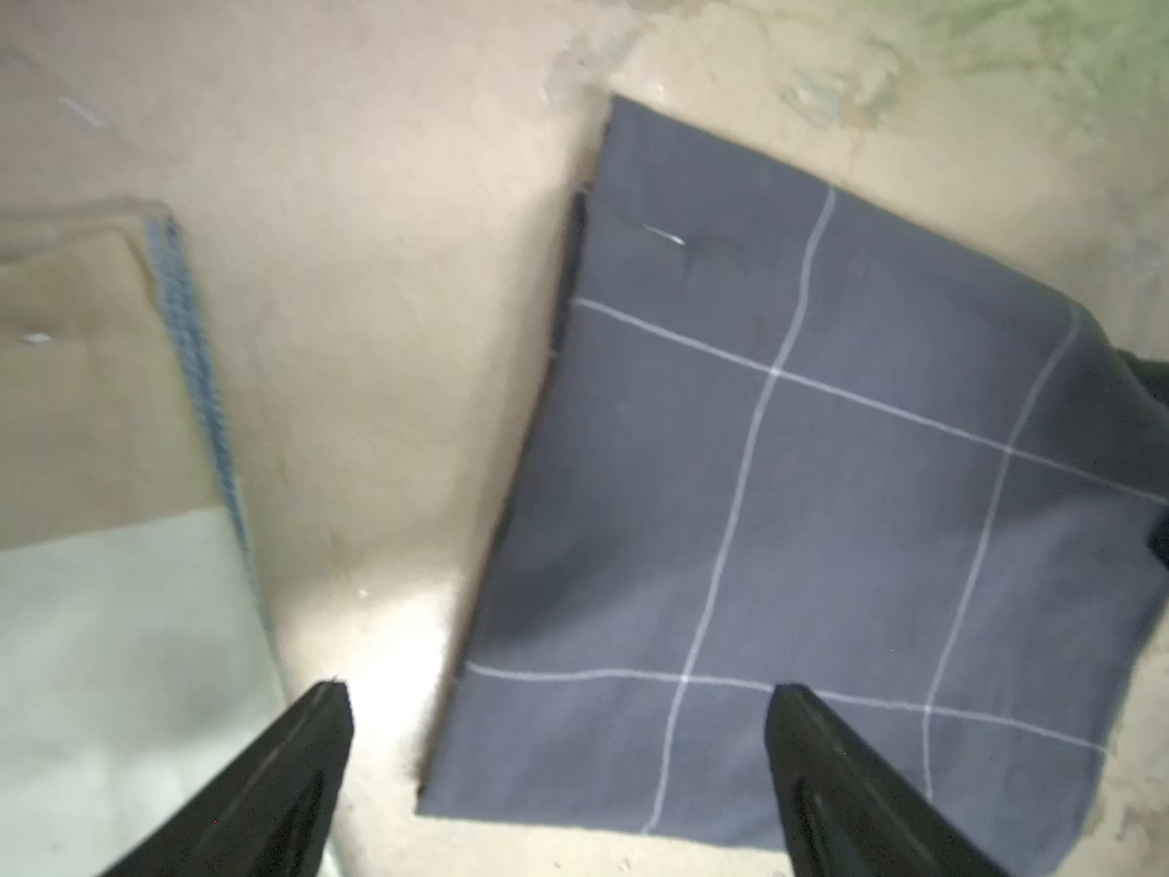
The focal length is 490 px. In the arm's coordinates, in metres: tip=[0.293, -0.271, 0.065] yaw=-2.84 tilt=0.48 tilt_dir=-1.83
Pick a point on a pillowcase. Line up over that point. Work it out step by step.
Pillowcase: at (797, 497)
Spot straight below the gripper: (521, 609)
Gap right in the image ≈ 0.085 m
Gap up in the image ≈ 0.026 m
Image right, in the arm's axes = (cos(yaw), sin(yaw)) = (cos(-2.84), sin(-2.84)) = (-0.955, -0.297)
Image up, in the arm's axes = (-sin(yaw), cos(yaw)) = (0.297, -0.955)
Move = gap right * image right + gap up * image up = 0.085 * (-0.955, -0.297) + 0.026 * (0.297, -0.955) = (-0.073, -0.050) m
New position = tip + move = (0.293, -0.271) + (-0.073, -0.050) = (0.220, -0.321) m
Distance to move = sqrt((-0.073)^2 + (-0.050)^2) = 0.088 m
Lined up before the move (within 0.02 m)? 0.088 >= 0.02, so no
